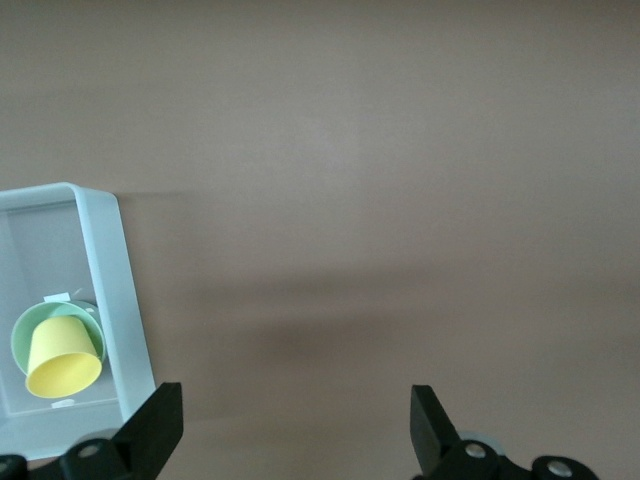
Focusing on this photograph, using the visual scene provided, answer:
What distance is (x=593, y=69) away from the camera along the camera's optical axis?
48.6 cm

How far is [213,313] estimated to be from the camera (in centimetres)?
52.6

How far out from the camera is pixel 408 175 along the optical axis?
501mm

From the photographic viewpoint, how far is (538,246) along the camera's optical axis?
1.711 ft

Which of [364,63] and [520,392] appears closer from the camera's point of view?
[364,63]

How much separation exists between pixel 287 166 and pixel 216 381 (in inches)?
12.39

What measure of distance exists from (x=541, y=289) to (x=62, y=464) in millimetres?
570

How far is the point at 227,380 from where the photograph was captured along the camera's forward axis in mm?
545

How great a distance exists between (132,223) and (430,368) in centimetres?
45.0

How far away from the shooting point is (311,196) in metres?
0.503

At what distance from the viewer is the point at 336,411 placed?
558mm

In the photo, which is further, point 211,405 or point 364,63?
point 211,405

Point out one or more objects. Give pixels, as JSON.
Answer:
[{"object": "bowl", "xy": [20, 335]}, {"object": "cup", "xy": [62, 356]}]

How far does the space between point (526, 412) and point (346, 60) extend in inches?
21.79

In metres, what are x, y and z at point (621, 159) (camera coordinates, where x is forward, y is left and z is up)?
(0.504, -0.392, 0.111)

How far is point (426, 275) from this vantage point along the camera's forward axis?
1.723 feet

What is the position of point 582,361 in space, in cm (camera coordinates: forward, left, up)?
(55.4, -37.4, -16.9)
